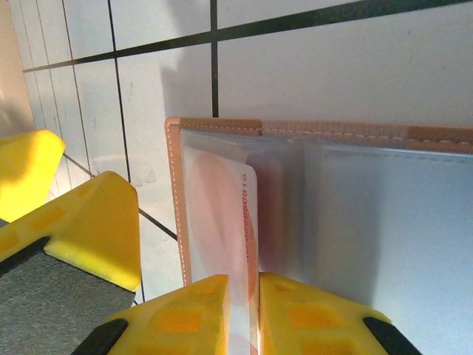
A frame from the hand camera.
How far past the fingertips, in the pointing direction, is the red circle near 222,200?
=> About 0.025m
